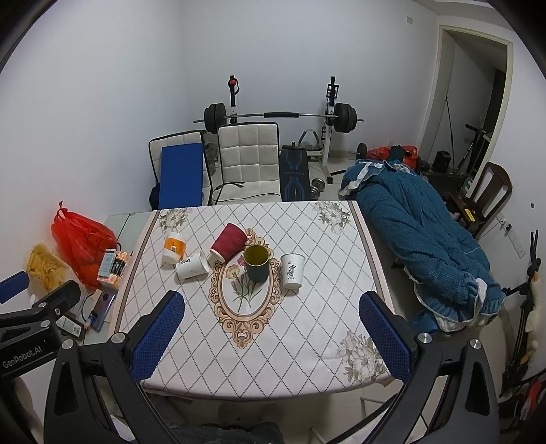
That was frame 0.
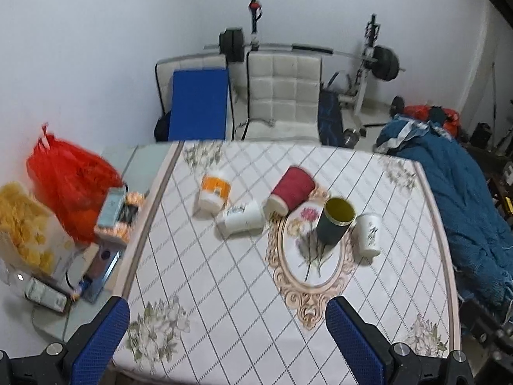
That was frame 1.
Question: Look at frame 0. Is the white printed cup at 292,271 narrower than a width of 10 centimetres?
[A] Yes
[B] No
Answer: A

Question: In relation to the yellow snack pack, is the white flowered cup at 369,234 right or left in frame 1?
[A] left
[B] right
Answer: B

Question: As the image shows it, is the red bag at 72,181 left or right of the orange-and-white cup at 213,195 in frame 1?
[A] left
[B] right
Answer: A

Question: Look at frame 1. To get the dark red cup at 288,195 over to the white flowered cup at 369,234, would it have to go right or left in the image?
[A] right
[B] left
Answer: A

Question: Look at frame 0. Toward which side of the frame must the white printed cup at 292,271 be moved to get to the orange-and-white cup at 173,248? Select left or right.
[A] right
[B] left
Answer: B

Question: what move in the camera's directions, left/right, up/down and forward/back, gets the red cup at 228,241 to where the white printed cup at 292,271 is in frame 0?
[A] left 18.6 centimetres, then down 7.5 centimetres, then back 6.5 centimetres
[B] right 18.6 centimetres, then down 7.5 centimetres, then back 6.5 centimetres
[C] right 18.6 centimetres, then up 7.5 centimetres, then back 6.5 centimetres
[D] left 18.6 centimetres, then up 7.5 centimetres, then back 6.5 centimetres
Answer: B

